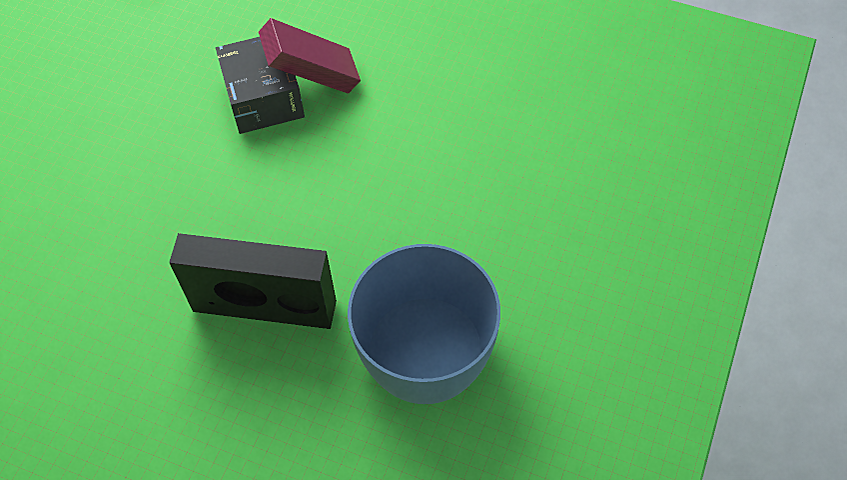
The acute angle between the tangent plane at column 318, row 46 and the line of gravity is 46 deg.
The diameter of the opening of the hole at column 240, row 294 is 44 millimetres.
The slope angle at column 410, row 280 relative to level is 80 deg.
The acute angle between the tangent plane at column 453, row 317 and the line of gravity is 90 deg.
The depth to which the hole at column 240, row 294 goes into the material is 10 millimetres.
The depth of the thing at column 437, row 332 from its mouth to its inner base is 73 millimetres.
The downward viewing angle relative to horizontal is 60 deg.
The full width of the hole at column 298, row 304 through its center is 35 millimetres.
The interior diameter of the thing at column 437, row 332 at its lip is 115 millimetres.
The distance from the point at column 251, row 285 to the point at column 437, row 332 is 164 millimetres.
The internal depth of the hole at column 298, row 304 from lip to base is 4 millimetres.
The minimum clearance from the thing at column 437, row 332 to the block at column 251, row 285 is 24 millimetres.
